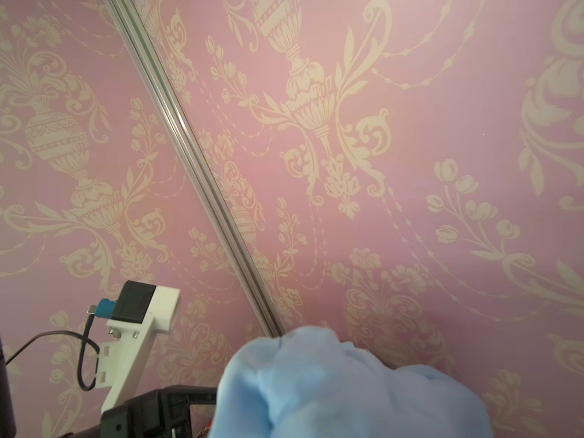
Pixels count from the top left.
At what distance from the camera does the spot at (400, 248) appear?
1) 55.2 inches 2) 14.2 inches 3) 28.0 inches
2) 14.2 inches
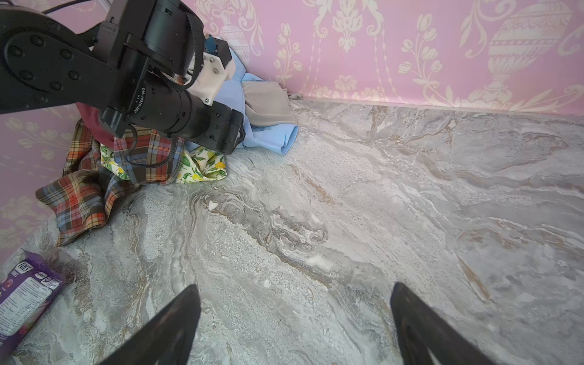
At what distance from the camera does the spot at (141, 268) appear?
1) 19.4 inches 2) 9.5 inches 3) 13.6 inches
3) 13.6 inches
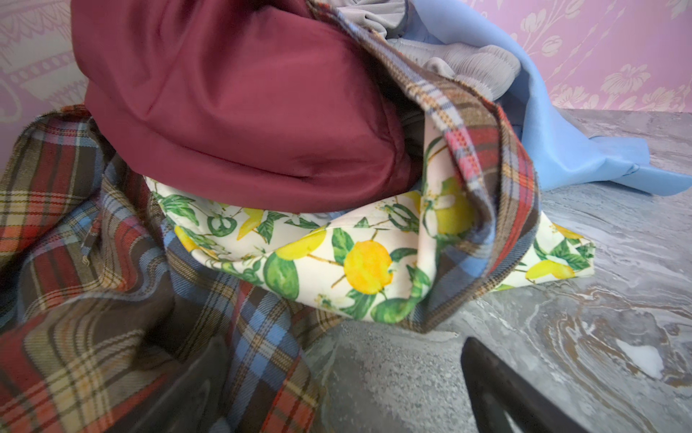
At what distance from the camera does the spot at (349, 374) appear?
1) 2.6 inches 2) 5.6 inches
2) 5.6 inches
